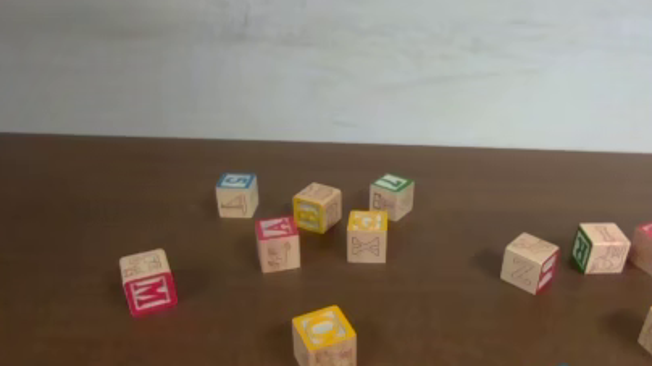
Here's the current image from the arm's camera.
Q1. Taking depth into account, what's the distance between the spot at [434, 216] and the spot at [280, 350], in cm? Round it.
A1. 21 centimeters

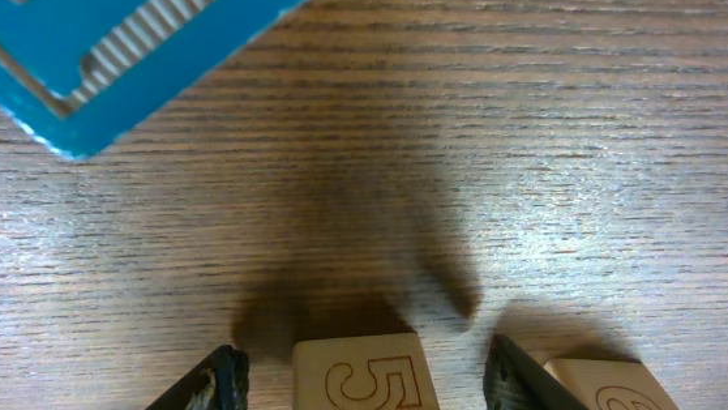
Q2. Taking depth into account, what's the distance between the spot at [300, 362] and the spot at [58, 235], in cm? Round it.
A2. 5 centimeters

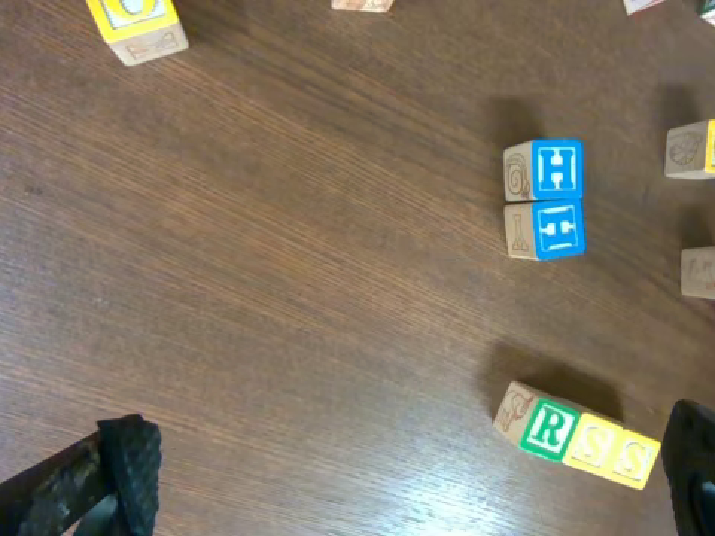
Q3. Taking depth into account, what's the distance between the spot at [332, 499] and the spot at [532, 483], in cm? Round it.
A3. 12 centimeters

